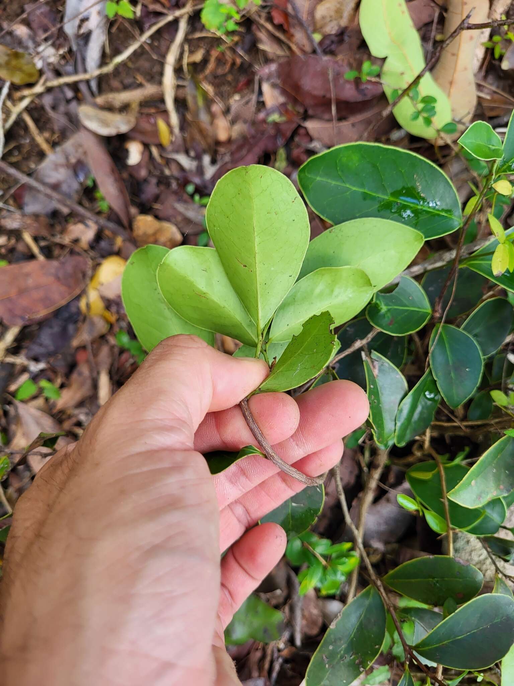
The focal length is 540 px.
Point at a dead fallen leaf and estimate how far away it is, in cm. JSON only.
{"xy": [319, 85], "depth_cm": 34.2}
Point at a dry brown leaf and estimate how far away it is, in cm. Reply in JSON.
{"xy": [106, 175], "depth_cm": 38.7}
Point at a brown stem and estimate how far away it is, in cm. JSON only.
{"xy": [272, 452], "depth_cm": 24.9}
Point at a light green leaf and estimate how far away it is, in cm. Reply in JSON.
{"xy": [259, 236], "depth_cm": 22.5}
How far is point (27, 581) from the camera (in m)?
0.217
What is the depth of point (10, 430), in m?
0.397
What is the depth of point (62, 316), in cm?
39.4
